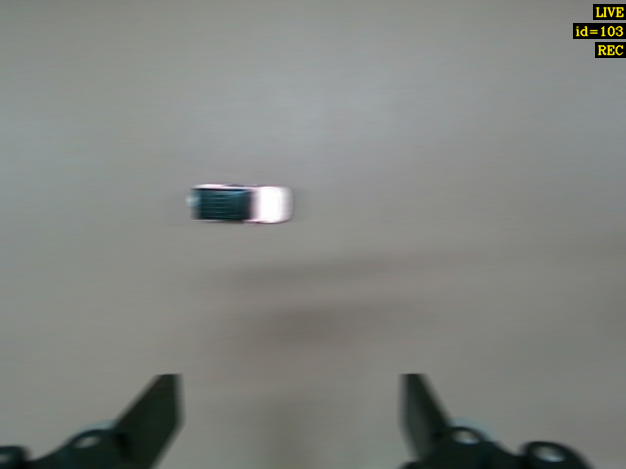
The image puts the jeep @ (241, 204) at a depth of 50.9 cm.
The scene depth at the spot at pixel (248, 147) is 54.1 cm.
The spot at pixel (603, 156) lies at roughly 53.4 cm from the camera.
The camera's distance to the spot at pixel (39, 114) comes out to 53.7 cm.
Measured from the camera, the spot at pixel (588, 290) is 56.7 cm away.
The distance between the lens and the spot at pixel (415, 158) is 53.9 cm.
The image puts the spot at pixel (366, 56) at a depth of 51.7 cm.
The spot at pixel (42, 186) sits 55.4 cm from the camera.
